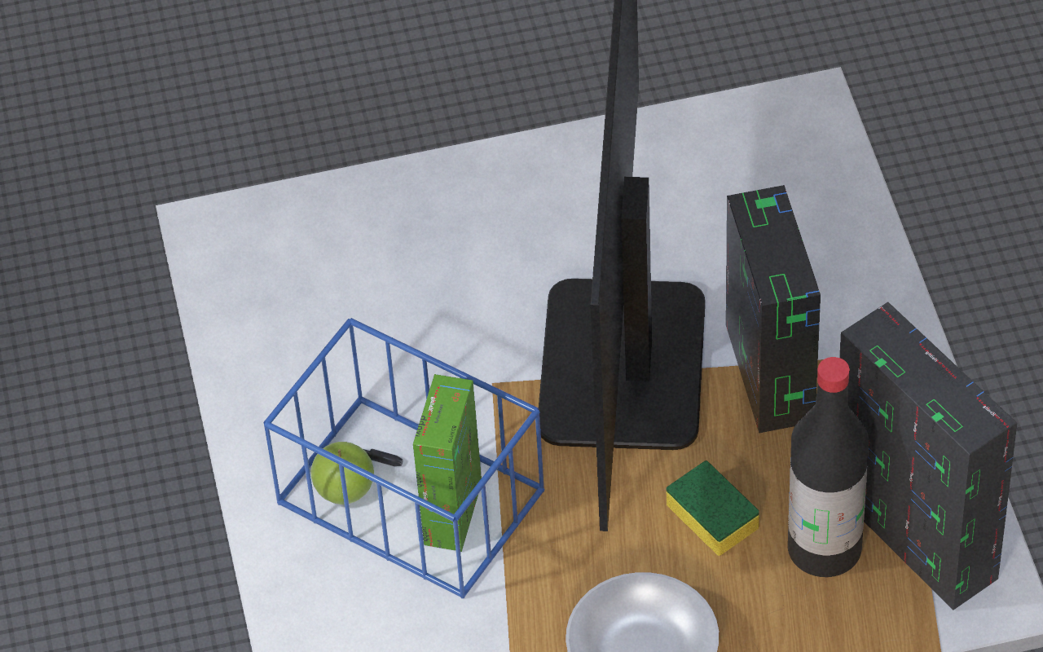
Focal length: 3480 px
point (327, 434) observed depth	3.66 m
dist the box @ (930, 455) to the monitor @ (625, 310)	0.39 m
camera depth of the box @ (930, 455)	3.36 m
